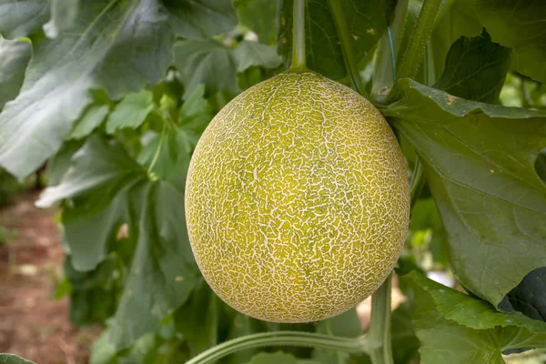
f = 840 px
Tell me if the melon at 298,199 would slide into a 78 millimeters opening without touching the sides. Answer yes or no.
no
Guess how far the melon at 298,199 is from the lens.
539 millimeters
